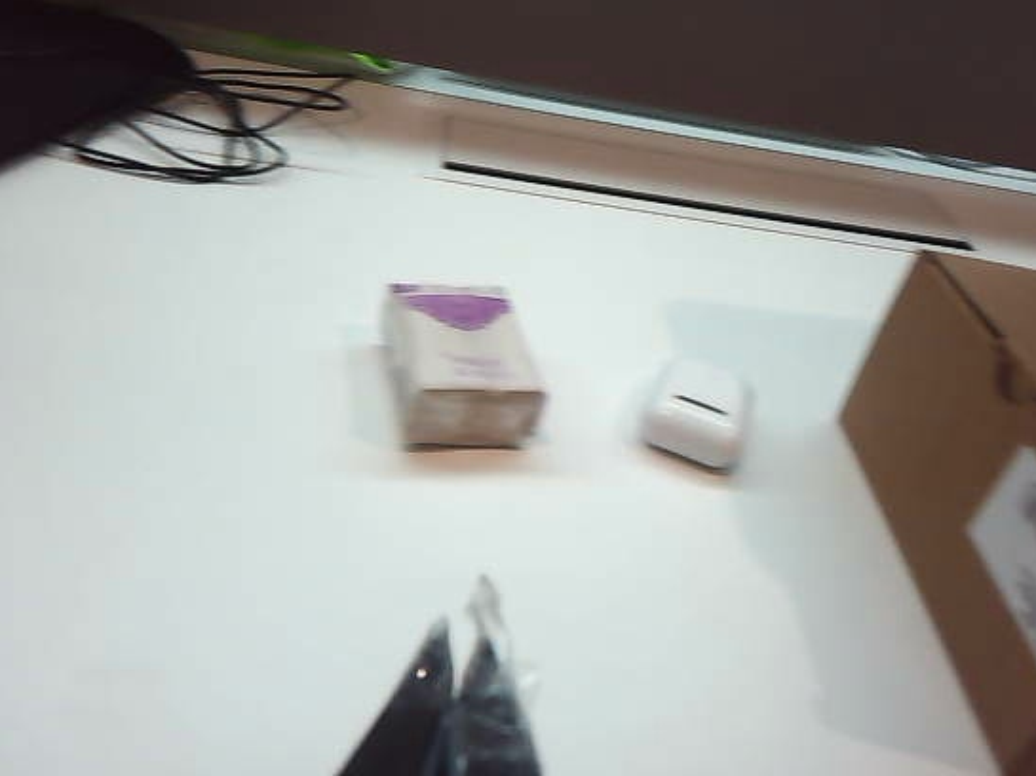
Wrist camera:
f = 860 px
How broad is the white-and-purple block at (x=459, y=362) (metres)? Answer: 0.057 m.
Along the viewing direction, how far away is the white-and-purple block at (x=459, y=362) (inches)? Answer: 12.6 in.
